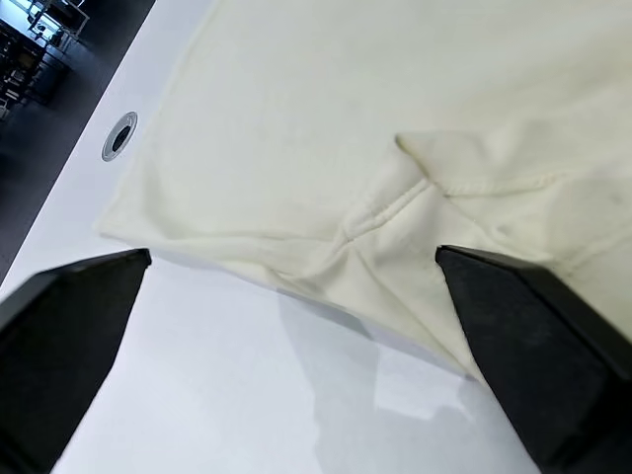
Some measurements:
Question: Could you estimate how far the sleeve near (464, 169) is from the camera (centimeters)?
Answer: The sleeve near (464, 169) sits about 11.4 cm away.

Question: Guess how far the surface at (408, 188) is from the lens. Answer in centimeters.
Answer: About 11.9 cm.

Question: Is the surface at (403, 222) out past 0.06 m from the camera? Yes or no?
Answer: yes

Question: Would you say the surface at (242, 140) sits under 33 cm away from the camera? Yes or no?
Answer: yes

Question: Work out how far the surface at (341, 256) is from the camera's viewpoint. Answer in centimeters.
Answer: About 13.2 cm.

